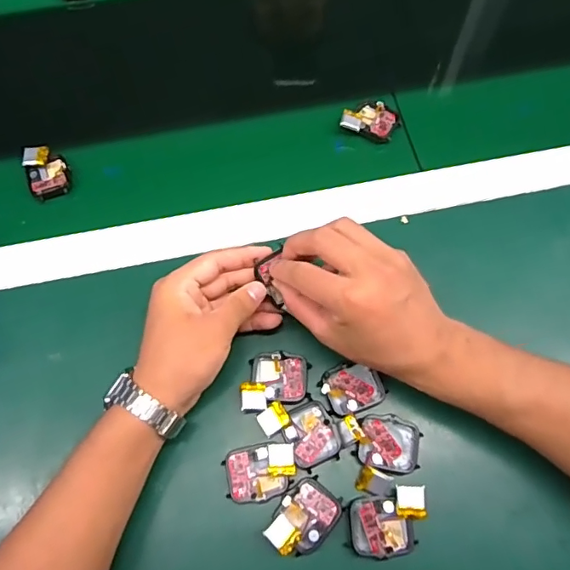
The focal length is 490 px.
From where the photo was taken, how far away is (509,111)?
2.192 ft

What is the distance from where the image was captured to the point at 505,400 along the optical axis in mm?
322

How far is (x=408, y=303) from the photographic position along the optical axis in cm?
31.9

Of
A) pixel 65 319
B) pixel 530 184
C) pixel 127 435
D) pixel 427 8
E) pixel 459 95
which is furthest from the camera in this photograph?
pixel 427 8

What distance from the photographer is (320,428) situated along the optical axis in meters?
0.37

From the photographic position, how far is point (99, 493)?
0.31 meters

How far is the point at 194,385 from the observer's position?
1.091ft

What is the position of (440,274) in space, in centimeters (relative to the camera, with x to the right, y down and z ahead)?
(14.0, -1.0, 44.4)

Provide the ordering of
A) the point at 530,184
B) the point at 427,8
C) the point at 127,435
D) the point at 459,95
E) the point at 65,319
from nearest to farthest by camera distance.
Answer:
the point at 127,435
the point at 65,319
the point at 530,184
the point at 459,95
the point at 427,8

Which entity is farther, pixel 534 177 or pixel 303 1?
pixel 303 1

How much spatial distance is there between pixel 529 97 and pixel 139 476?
635mm

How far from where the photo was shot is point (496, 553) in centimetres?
34.4

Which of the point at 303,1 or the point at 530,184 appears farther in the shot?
the point at 303,1

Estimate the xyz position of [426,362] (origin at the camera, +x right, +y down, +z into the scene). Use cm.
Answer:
(9.4, 5.2, 32.8)

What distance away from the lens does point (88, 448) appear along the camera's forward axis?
1.041 ft

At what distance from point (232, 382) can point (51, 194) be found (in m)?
0.25

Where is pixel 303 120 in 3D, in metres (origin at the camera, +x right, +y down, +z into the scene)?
(0.018, -0.158, 0.474)

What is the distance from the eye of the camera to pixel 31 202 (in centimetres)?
45.6

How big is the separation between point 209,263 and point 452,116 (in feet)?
1.77

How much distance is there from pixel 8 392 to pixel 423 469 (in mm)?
327

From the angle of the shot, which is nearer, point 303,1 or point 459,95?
point 459,95

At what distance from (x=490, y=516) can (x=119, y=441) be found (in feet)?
0.88

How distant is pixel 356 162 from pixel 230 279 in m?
0.19
